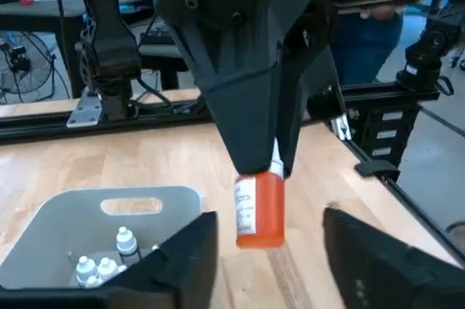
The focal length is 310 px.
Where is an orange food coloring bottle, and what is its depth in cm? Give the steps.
Position in the image: (260, 210)
Opposite edges: (235, 197), (283, 197)
Span in the image = 283 - 235 = 48 px
Actual span ≈ 1.6 cm
Distance from the camera = focal length · actual span / span in the image = 310 · 1.6 / 48 = 10.3 cm
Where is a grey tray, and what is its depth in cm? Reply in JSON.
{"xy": [74, 203], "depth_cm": 28.1}
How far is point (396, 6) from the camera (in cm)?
15.6
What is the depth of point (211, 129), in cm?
54.9
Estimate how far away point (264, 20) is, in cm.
11.1
